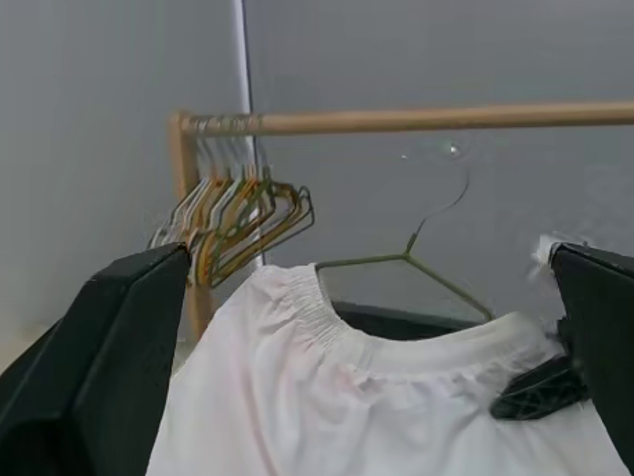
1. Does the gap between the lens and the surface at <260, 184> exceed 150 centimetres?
no
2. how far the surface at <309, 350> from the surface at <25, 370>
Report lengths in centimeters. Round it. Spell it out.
thirty-two centimetres
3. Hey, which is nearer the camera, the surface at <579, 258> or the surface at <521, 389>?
the surface at <579, 258>
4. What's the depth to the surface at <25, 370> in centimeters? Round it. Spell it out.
six centimetres
